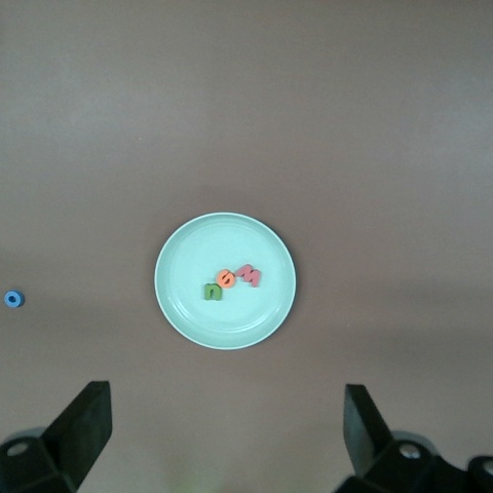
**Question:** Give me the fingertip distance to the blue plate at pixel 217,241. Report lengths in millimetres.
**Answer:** 411 mm.

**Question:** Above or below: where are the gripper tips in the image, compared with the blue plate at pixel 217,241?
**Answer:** Below.

